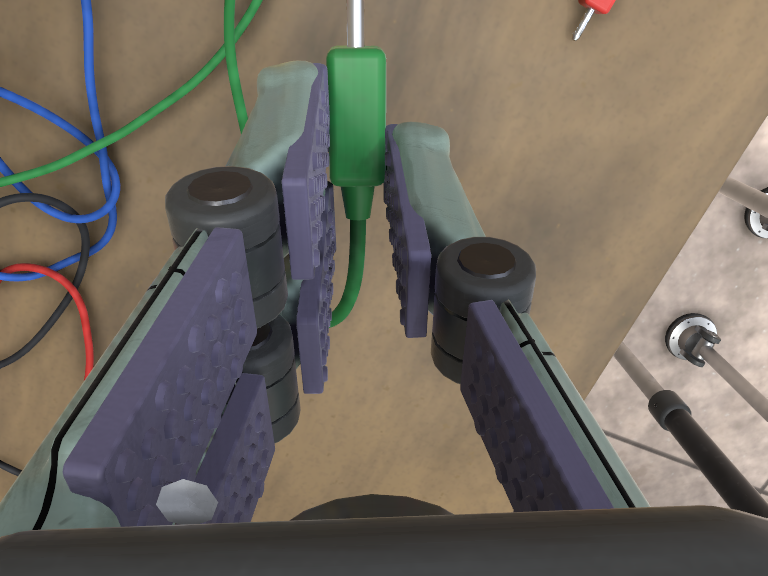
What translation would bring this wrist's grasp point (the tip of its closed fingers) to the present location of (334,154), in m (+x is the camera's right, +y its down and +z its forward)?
(-0.005, -0.011, 0.007)

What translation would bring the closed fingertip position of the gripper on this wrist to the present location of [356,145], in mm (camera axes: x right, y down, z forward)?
(-1, -13, 6)

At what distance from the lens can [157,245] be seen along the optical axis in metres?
0.32

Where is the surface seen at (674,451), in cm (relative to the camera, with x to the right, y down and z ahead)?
(62.1, 34.9, 142.3)

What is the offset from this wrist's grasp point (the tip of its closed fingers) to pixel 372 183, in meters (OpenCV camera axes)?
(0.003, -0.005, 0.010)

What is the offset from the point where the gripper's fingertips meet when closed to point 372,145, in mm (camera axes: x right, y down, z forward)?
(3, -13, 6)

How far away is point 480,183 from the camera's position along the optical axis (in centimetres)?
31.4

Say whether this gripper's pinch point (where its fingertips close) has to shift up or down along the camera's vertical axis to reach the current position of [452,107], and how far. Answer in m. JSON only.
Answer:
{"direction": "up", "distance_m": 0.065}

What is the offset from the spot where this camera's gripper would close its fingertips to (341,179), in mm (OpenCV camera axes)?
(-4, -6, 9)

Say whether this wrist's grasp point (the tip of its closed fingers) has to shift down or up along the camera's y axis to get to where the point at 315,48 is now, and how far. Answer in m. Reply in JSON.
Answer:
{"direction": "up", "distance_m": 0.087}

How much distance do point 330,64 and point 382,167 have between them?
23mm

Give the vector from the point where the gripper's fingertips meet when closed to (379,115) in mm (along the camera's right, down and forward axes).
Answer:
(4, -18, 4)

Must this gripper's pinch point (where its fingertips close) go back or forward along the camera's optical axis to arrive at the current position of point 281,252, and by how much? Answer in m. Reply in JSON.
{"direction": "back", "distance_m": 0.036}

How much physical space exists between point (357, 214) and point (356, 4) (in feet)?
0.14

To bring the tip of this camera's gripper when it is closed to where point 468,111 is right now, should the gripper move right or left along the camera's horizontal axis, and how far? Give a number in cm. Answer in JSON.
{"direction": "right", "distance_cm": 4.3}

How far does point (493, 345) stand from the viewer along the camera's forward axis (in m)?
0.09

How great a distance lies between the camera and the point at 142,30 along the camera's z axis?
28.2 centimetres

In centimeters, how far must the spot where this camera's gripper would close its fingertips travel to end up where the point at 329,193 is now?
1.4

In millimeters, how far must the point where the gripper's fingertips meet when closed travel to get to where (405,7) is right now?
183
